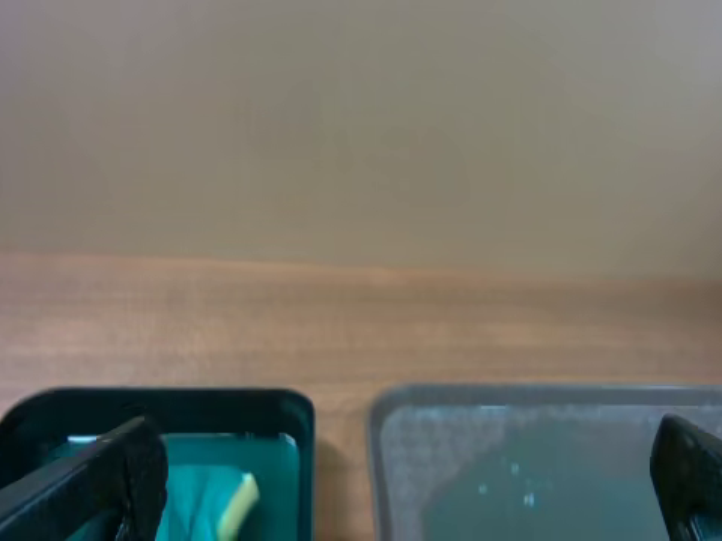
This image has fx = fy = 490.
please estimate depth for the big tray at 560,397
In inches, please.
about 16.2 in

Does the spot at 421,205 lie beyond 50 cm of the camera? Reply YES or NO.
YES

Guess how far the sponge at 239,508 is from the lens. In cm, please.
about 27.5 cm

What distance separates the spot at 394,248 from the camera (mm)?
about 630 mm

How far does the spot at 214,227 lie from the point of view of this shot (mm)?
about 598 mm

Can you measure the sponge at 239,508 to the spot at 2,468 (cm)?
about 15.0 cm

